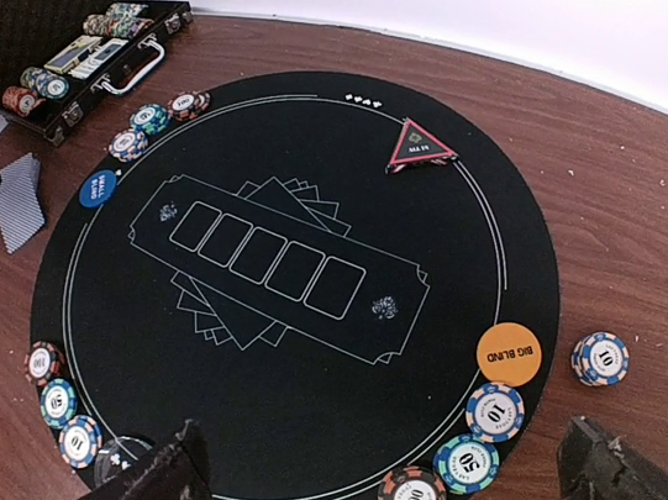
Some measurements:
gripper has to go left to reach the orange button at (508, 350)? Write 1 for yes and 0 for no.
0
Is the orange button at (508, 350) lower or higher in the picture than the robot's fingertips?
higher
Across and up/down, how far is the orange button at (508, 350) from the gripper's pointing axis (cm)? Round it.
9 to the right, then 11 down
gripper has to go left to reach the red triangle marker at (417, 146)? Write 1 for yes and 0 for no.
0
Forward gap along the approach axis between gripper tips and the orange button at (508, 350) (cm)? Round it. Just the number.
16
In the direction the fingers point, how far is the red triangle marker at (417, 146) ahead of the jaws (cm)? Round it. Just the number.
32
